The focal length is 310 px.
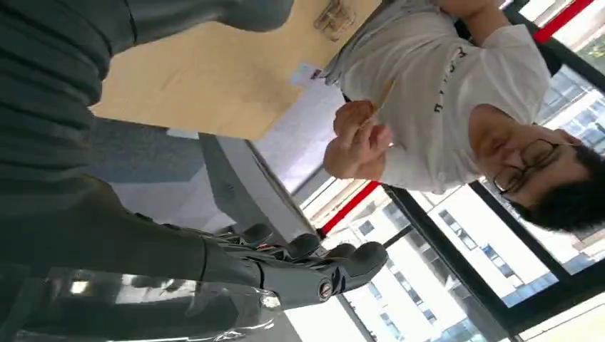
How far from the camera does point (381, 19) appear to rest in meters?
0.86

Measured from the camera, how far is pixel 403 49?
80.4 cm

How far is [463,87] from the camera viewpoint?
2.310 feet

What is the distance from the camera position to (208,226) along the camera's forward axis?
9.933 ft

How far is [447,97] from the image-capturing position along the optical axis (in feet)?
2.37

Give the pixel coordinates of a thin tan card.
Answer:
(383,95)

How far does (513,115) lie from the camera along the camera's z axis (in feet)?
2.24

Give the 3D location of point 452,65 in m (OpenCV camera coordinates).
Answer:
(0.355, -0.255, 0.727)

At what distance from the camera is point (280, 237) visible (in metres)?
1.32

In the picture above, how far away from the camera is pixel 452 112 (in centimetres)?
72.2

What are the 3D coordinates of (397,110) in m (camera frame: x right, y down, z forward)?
(0.248, -0.166, 0.807)
